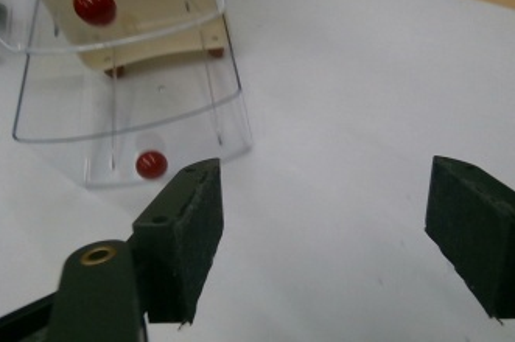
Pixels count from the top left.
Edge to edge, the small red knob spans 0.6 in.
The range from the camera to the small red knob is 7.3 in.
